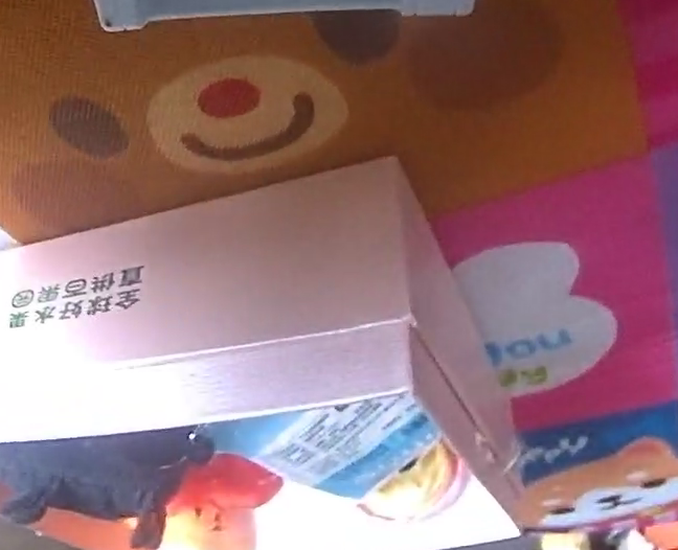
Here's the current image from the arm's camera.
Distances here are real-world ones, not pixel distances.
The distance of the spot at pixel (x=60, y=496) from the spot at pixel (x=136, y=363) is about 9cm.
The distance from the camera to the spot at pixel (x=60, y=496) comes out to 26cm.
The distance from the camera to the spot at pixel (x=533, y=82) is 19cm.
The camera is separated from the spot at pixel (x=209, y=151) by 21cm.
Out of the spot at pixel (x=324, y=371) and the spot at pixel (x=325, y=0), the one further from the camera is the spot at pixel (x=324, y=371).
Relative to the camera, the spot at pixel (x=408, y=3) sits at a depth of 14cm.
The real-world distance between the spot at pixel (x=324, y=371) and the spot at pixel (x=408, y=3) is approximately 9cm.
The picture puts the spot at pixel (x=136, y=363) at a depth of 20cm.
